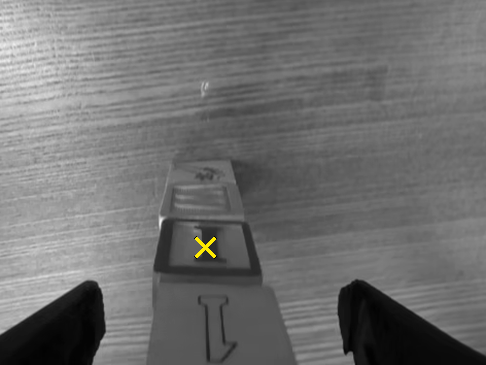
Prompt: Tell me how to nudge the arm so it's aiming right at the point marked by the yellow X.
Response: 0.6 cm left, 1.1 cm up

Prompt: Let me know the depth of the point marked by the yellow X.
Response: about 9.8 cm

